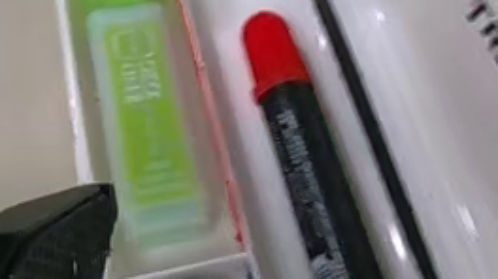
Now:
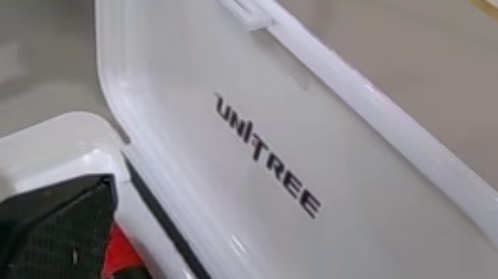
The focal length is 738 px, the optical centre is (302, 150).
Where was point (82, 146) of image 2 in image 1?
out of view
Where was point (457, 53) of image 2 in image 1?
out of view
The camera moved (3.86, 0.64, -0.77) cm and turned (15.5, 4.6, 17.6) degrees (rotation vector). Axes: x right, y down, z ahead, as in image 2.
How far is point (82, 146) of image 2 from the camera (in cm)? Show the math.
Match in image 1: out of view, so can't triangulate
Depth by eye ≈ 28.7 cm
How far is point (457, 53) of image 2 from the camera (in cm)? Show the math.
Match in image 1: out of view, so can't triangulate
Depth by eye ≈ 35.0 cm
